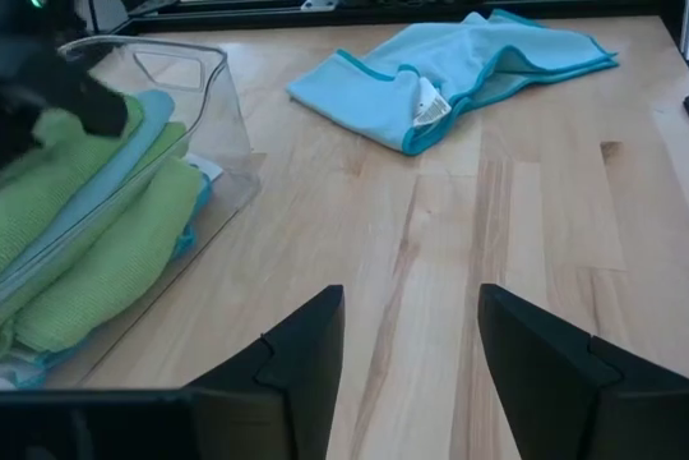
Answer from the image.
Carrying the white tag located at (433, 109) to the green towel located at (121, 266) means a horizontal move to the left in the frame.
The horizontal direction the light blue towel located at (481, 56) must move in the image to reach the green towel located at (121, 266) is left.
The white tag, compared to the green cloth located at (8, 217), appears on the right side in the image.
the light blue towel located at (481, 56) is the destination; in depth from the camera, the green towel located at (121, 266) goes farther
